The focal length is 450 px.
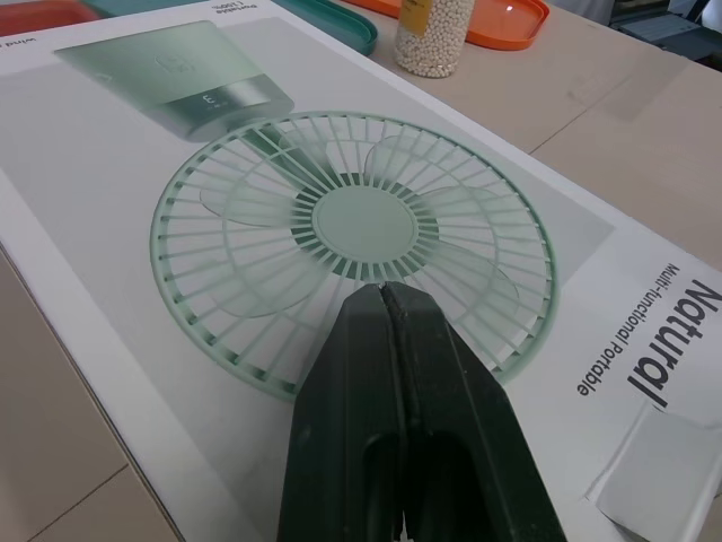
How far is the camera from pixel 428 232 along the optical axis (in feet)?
0.42

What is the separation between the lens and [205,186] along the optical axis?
0.415ft

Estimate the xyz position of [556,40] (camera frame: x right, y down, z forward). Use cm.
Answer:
(21.0, -25.1, 47.8)

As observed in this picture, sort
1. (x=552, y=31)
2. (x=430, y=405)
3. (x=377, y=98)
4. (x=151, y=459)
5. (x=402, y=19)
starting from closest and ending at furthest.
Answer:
(x=430, y=405) < (x=151, y=459) < (x=377, y=98) < (x=402, y=19) < (x=552, y=31)

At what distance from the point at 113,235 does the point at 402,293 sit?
0.244 ft

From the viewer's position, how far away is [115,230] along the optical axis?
0.11 m

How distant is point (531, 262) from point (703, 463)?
6.0 centimetres

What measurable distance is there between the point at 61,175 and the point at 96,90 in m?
0.04

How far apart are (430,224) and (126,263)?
8.1 cm

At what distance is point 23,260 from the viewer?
10.4 centimetres

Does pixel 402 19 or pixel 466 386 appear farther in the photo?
pixel 402 19

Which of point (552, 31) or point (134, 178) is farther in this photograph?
point (552, 31)

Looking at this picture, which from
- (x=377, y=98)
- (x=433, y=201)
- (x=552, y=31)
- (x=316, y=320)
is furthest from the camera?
(x=552, y=31)

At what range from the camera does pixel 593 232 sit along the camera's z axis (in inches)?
5.55

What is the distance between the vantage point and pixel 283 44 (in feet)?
0.61

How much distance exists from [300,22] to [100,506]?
20.8 cm

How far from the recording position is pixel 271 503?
0.259 feet

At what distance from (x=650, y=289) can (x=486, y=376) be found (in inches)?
3.39

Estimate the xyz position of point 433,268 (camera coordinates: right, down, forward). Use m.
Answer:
(0.019, -0.001, 0.120)

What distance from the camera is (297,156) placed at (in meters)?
0.14

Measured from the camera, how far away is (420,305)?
0.290 ft

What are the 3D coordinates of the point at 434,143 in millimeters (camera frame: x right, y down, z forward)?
(25, -45, 157)
